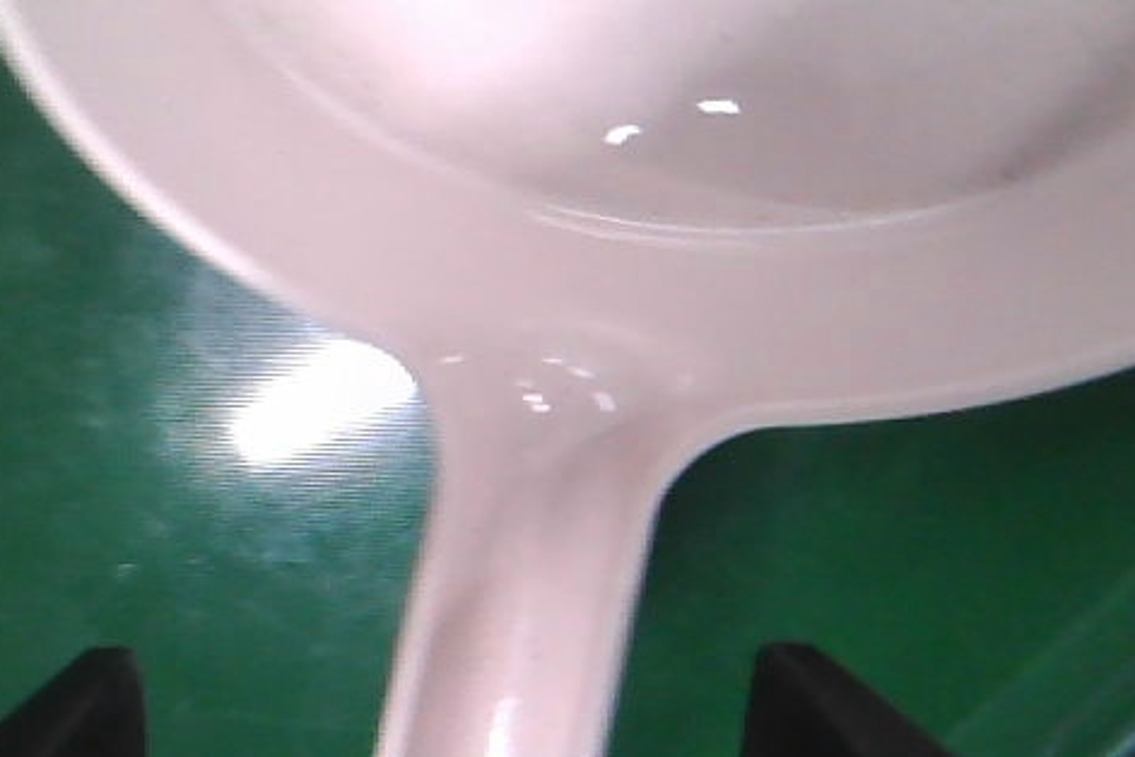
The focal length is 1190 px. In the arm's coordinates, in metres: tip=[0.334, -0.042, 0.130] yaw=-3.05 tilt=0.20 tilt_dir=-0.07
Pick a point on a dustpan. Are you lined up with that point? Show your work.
Dustpan: at (509, 722)
Spot straight below the gripper: (500, 573)
Error right in the picture ≈ 0.002 m
Error up in the picture ≈ -0.020 m
Picture right, in the arm's axes = (cos(yaw), sin(yaw)) = (cos(-3.05), sin(-3.05)) = (-0.996, -0.091)
Picture up, in the arm's axes = (-sin(yaw), cos(yaw)) = (0.091, -0.996)
Move = error right × picture right + error up × picture up = 0.002 × (-0.996, -0.091) + (-0.020) × (0.091, -0.996) = (-0.004, 0.020) m
Target = tip + move = (0.334, -0.042) + (-0.004, 0.020) = (0.330, -0.022) m
Length of the move = √((-0.004)² + 0.020²) = 0.02040 m
Lined up (within 0.02 m)? 0.02040 ≥ 0.02, so no
